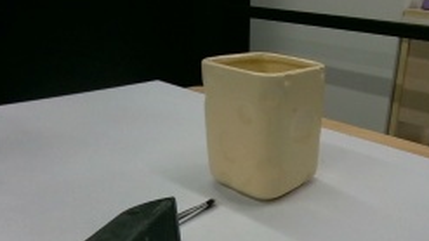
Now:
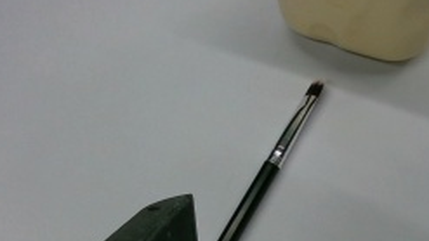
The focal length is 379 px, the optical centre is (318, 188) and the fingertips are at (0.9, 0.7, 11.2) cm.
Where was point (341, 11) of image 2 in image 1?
[232, 163]
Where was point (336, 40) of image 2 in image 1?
[232, 184]
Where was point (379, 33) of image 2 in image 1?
[250, 177]
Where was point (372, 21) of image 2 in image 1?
[247, 170]
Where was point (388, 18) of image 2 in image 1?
[253, 167]
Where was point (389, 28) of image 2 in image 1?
[256, 174]
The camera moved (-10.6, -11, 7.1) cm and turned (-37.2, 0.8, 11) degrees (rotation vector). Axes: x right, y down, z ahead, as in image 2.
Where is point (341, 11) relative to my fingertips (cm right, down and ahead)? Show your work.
Match in image 1: (232, 163)
Lens distortion: small
Without the rotation = (232, 163) rotated by (37.2, -0.8, -11) degrees = (166, -113)
Disparity in x = 166 − 341 = -175 px
Pixels from centre = 166 − 318 = -152 px
Depth = (focal length × move right − pixels from centre × move ahead) / disparity = (379 × (-10.6) − (-152) × 7.1) / (-175) = (-4017.4 − (-1079.2)) / (-175) = -2938.2 / (-175) = 16.8 cm
Right of the camera = (x − centre x) × depth / focal length = (341 − 318) × 16.8 / 379 = 1.0 cm
Down from the camera = (y − centre y) × depth / focal length = (11 − 188) × 16.8 / 379 = -7.8 cm
From the fingertips = (right, down, depth) − fingertips = (1.0, -7.8, 16.8) − (0.9, 0.7, 11.2) = (0.1, -8.5, 5.6) cm
If I closed now, would that point be between the fingertips? no
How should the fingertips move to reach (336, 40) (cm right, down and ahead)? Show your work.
Match in image 1: (232, 184)
Lens distortion: small
Without the rotation = (232, 184) rotated by (37.2, -0.8, -11) degrees = (177, -80)
Disparity in x = 177 − 336 = -159 px
Pixels from centre = 177 − 318 = -141 px
Depth = (focal length × move right − pixels from centre × move ahead) / disparity = (379 × (-10.6) − (-141) × 7.1) / (-159) = (-4017.4 − (-1001.1)) / (-159) = -3016.3 / (-159) = 19.0 cm
Right of the camera = (x − centre x) × depth / focal length = (336 − 318) × 19.0 / 379 = 0.9 cm
Down from the camera = (y − centre y) × depth / focal length = (40 − 188) × 19.0 / 379 = -7.4 cm
From the fingertips = (right, down, depth) − fingertips = (0.9, -7.4, 19.0) − (0.9, 0.7, 11.2) = (0.0, -8.1, 7.8) cm
If I closed now, would that point be between the fingertips? no
